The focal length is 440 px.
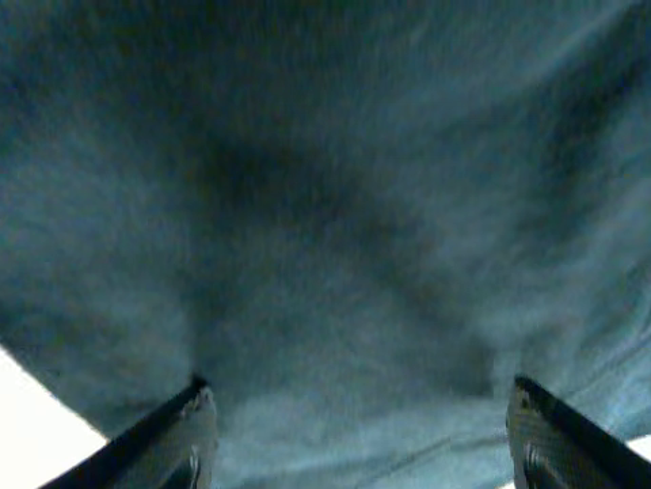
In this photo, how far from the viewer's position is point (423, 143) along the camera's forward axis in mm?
78

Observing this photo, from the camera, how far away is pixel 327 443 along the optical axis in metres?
0.105

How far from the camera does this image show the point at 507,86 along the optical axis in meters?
0.074

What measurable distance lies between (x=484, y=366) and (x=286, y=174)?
64 mm

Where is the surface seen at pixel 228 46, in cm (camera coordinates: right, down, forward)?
(-1.4, -2.9, 6.7)

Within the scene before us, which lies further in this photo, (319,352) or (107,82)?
(319,352)

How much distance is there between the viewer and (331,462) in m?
0.110

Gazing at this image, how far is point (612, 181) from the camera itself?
0.277 feet

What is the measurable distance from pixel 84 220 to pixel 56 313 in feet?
0.065

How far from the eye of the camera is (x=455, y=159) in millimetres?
80

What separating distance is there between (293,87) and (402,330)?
54 millimetres

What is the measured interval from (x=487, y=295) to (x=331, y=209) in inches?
1.55

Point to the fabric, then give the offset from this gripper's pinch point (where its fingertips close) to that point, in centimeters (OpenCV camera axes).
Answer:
[377, 204], offset (0.2, -4.1, -1.3)

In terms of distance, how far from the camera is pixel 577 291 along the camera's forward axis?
0.094 metres

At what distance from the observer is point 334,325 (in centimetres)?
9.2

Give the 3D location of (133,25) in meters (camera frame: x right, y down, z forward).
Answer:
(-0.027, -0.031, 0.064)

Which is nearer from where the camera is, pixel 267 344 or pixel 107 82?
pixel 107 82
